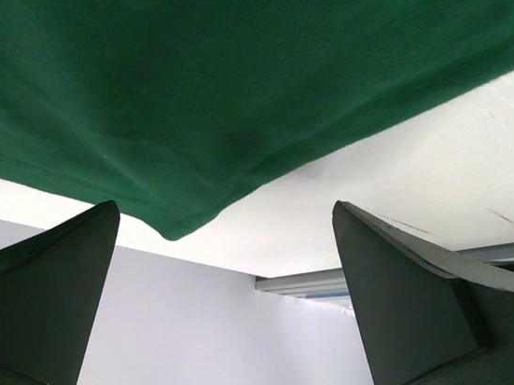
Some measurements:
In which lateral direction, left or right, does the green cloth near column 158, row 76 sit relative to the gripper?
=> left
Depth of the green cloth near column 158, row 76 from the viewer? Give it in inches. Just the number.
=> 3.8
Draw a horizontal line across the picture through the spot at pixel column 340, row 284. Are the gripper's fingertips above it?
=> yes
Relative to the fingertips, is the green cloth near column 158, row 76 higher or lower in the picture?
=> higher
